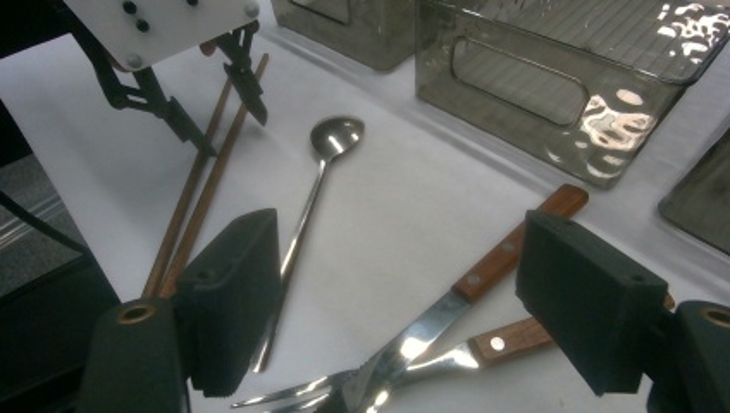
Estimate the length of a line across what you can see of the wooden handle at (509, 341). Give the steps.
Real span ~ 1.2 cm
Edges: (505, 326), (514, 355)
Span in the image = sqrt((514 - 505)**2 + (355 - 326)**2) = 30 px
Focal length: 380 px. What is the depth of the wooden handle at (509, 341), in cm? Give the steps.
Depth = focal length * real span / span in the image = 380 * 1.2 / 30 = 15.2 cm
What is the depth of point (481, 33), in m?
0.21
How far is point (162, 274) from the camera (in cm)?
21.2
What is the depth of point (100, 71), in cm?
19.3
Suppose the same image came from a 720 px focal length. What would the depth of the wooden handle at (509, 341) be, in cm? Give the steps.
Depth = focal length * real span / span in the image = 720 * 1.2 / 30 = 28.8 cm
